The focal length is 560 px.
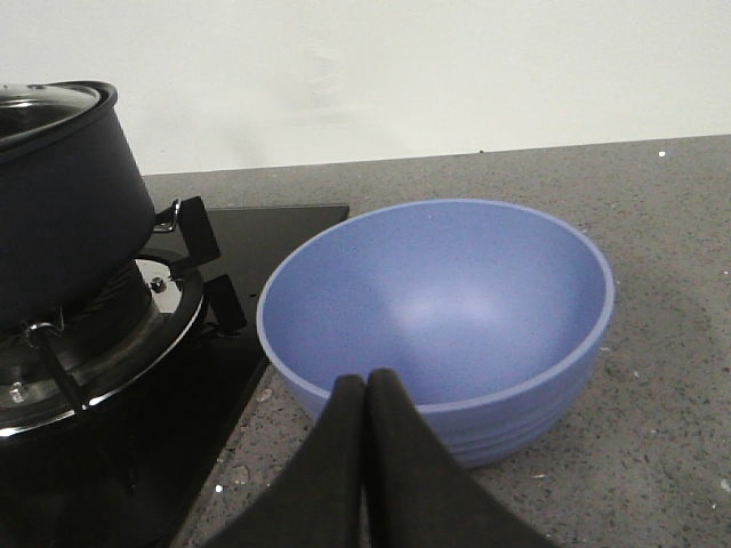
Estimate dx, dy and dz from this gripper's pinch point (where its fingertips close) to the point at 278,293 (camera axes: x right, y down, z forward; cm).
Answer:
(-4.3, -1.7, 14.1)

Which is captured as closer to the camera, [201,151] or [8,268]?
[8,268]

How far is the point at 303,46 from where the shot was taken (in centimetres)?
52.3

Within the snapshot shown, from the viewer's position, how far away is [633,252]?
35.4cm

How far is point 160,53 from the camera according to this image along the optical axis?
55.4 cm

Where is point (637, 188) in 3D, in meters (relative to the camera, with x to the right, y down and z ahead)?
(0.200, -0.055, 0.420)

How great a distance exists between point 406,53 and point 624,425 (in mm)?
378

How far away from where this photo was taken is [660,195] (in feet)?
1.34

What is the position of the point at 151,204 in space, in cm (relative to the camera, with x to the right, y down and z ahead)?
(-13.7, -3.6, 35.2)

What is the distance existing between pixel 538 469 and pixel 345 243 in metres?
0.14

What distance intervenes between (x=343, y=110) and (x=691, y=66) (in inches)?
11.99

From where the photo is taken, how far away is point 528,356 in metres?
0.27

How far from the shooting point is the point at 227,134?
0.59 metres

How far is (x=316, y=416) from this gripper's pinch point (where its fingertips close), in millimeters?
101

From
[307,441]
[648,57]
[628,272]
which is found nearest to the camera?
[307,441]

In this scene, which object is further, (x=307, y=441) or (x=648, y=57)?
(x=648, y=57)

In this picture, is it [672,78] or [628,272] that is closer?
[628,272]

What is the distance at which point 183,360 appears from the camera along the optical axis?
33.1 cm

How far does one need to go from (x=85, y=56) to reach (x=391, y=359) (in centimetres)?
48.6

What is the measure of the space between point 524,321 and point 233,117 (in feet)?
1.33

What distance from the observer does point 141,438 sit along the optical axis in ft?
0.93

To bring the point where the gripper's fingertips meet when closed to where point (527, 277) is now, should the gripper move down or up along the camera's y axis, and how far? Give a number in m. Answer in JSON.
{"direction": "up", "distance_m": 0.024}

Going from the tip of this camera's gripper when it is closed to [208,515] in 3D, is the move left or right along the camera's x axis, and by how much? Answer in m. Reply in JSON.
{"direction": "left", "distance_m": 0.071}

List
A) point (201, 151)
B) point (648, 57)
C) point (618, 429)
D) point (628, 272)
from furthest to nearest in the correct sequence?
point (201, 151) → point (648, 57) → point (628, 272) → point (618, 429)

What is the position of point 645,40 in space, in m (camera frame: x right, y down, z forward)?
(0.227, -0.182, 0.464)

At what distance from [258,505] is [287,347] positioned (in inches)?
7.05

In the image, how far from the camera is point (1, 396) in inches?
12.26
